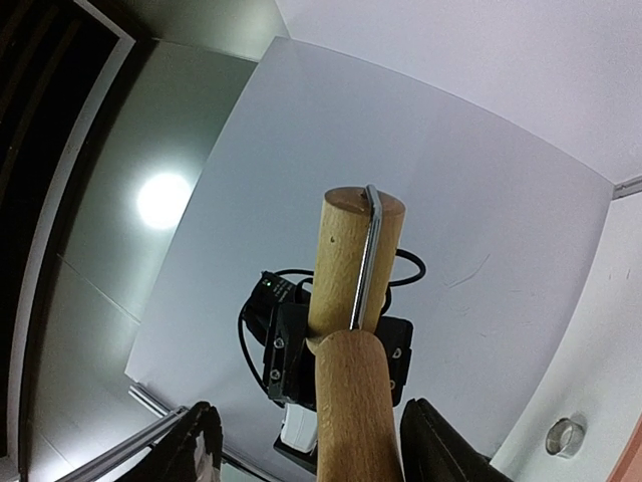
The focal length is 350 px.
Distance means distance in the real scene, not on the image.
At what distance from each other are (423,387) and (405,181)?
18.46 inches

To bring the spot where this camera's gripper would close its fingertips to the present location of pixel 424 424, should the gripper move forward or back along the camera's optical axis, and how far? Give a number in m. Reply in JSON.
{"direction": "back", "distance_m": 0.022}

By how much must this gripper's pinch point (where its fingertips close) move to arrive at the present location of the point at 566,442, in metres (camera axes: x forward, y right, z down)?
(0.315, 0.426, 0.288)

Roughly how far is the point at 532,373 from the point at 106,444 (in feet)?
6.074

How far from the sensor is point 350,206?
0.542 feet

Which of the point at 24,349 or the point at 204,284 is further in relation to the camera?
the point at 24,349

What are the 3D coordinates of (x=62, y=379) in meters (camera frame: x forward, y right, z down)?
(1.415, -1.346, 0.734)

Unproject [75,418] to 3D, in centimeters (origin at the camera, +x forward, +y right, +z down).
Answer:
(138.5, -127.8, 94.5)

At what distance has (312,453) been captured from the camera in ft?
1.547

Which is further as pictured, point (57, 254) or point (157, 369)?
point (57, 254)

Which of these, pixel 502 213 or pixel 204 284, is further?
pixel 204 284

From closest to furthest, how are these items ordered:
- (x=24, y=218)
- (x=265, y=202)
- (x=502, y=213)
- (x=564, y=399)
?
(x=564, y=399) < (x=502, y=213) < (x=265, y=202) < (x=24, y=218)

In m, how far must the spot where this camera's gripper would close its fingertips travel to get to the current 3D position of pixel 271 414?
0.781

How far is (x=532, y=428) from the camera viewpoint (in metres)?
0.562

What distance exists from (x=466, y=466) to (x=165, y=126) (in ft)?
5.247

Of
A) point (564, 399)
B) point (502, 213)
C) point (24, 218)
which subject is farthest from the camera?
point (24, 218)

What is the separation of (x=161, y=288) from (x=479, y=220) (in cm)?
81.1

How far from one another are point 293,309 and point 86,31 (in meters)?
2.034

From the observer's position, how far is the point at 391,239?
0.161 m

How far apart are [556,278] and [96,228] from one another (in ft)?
5.812

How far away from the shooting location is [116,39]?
1.501 m

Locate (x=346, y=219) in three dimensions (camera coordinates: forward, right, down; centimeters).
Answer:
(15.9, 1.5, -1.0)

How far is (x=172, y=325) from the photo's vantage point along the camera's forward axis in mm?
843

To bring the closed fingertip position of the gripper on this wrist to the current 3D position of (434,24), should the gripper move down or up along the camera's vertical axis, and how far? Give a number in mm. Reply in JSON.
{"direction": "up", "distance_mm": 456}

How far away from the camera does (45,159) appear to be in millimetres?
1416

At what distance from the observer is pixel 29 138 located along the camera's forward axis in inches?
51.14

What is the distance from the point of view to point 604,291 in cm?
53.7
